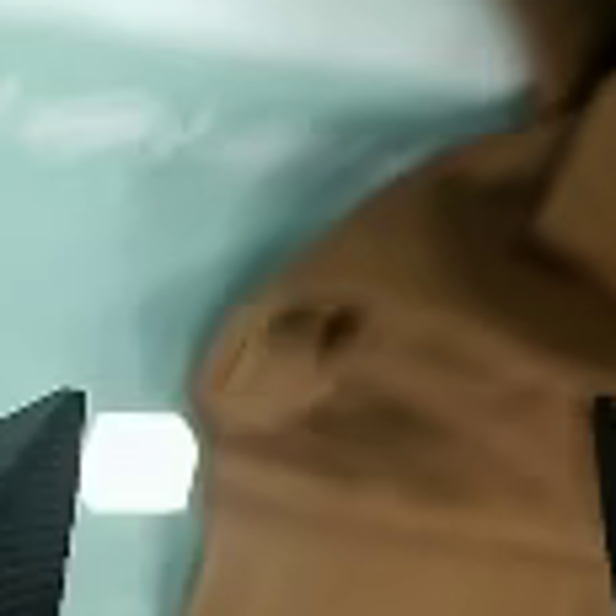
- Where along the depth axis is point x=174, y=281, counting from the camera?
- 25.3 cm.
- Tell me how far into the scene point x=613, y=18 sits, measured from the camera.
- 27.1 cm.
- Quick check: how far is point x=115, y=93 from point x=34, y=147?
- 1.7 cm.
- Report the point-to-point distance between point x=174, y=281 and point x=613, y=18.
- 10.9 cm.
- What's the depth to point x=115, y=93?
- 23.0 cm.
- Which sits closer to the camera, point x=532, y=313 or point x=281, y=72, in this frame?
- Point x=281, y=72.
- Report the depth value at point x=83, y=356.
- 25.1 cm.
